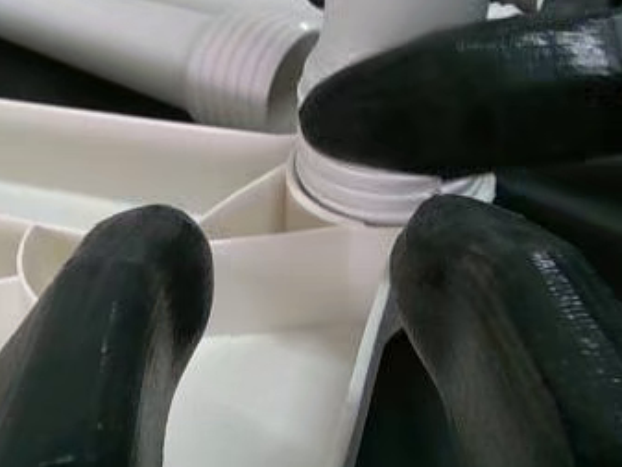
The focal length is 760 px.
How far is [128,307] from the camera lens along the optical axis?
0.069 m

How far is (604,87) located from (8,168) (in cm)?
18.1

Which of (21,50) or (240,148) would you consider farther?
(21,50)

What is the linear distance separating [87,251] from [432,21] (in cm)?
8.8

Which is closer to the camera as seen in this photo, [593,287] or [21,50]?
[593,287]

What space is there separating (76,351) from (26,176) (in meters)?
0.185

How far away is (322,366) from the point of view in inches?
6.43

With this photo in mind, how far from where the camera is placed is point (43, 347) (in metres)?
0.064

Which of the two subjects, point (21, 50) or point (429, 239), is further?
point (21, 50)

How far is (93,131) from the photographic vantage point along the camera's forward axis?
21.6cm

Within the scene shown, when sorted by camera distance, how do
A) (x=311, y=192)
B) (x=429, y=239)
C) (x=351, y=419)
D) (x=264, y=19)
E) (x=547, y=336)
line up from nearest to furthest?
1. (x=547, y=336)
2. (x=429, y=239)
3. (x=351, y=419)
4. (x=311, y=192)
5. (x=264, y=19)

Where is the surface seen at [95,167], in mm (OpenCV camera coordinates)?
(-67, -20, 225)

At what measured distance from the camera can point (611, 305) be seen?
7.1cm

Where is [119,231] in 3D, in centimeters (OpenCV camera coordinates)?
(-2.3, 0.0, 8.8)

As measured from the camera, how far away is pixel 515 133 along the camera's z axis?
130mm

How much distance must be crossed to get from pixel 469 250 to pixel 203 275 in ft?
0.120

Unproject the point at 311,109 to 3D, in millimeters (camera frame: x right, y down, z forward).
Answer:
(0, -27, 164)

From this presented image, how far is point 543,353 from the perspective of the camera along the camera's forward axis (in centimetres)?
6.7

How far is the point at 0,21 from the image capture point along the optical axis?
1.019 ft

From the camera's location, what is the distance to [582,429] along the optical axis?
6.1cm

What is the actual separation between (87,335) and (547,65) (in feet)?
0.299

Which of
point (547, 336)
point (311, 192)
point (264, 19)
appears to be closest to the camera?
point (547, 336)

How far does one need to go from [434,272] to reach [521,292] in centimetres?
1.7
